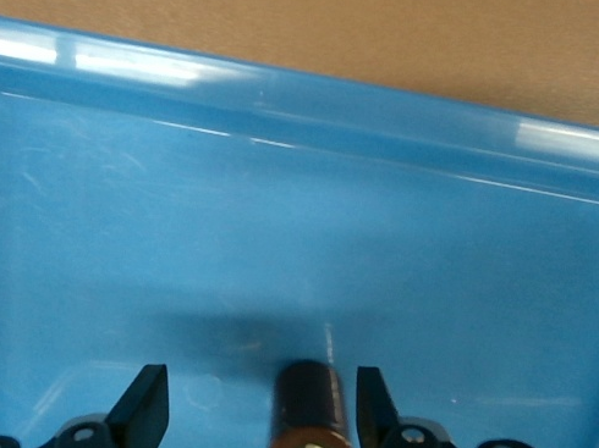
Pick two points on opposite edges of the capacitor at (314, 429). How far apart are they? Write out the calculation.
Physical span ≈ 2.4 cm
Edges: (271, 429), (346, 429)
Span in the image = 346 − 271 = 75 px
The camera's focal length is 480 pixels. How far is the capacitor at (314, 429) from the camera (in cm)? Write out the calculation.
Depth = focal length × physical span ÷ span in the image = 480 × 2.4 ÷ 75 = 15.4 cm
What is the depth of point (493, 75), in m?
0.166
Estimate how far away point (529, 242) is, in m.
0.181
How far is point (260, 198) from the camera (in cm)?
17.7
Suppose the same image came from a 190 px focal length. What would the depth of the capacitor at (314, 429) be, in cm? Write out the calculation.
Depth = focal length × physical span ÷ span in the image = 190 × 2.4 ÷ 75 = 6.1 cm
